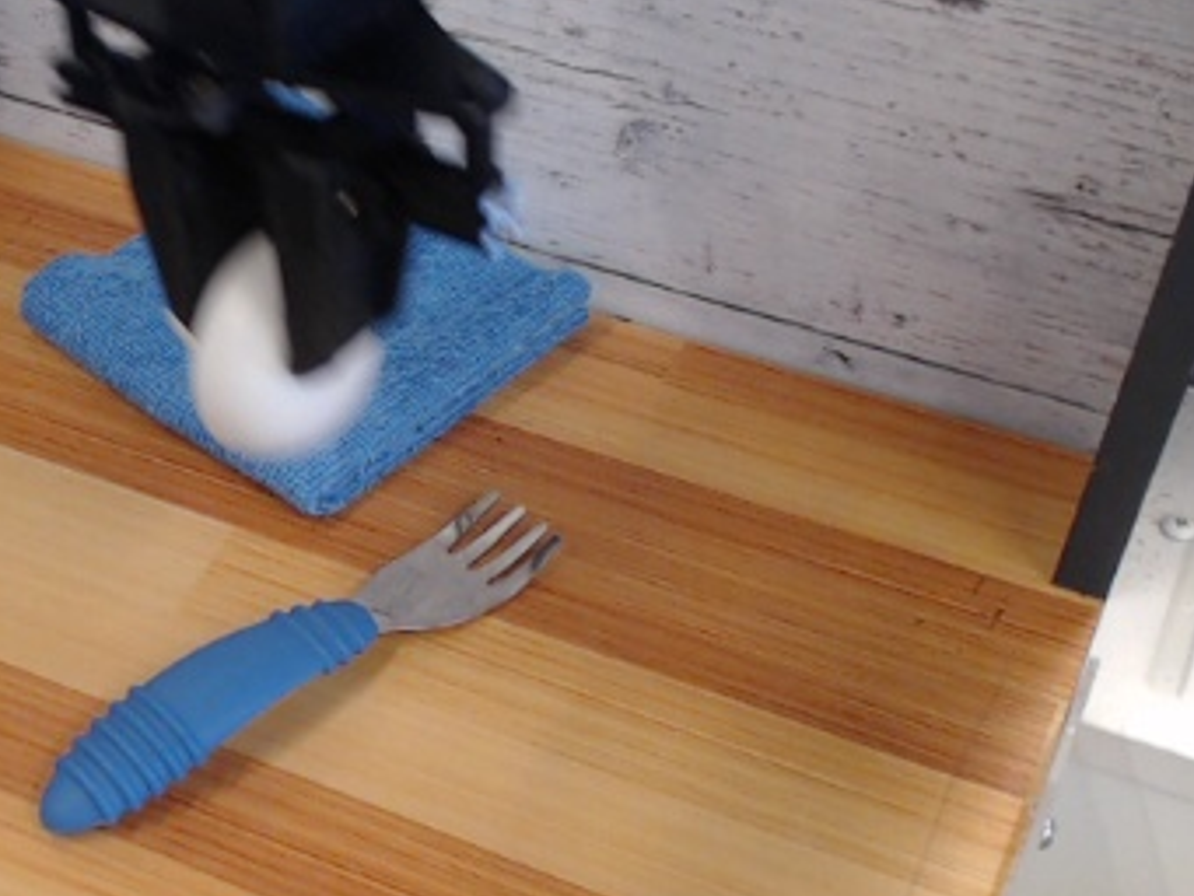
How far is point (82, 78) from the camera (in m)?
0.411
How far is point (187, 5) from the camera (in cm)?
37.1
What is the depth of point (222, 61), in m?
0.370
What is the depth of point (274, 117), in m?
0.390
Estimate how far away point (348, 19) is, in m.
0.374
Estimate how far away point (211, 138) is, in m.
0.397
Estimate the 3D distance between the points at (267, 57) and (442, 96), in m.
0.032
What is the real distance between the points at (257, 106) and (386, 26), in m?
0.031
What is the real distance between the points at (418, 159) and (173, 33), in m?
0.049
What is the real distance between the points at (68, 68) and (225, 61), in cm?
5.3
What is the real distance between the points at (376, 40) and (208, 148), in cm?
4.3
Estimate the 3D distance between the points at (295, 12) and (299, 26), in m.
0.003
